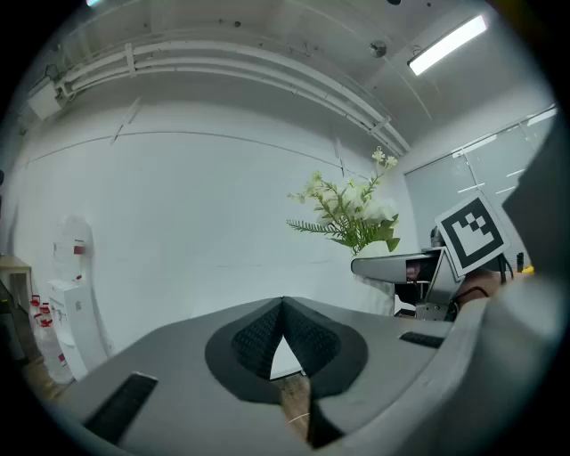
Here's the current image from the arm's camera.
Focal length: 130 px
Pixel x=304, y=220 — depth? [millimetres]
1281
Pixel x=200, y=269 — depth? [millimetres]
862
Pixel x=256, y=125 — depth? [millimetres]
1273
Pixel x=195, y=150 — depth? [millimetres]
978
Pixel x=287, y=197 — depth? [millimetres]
1251
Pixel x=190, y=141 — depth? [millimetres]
966
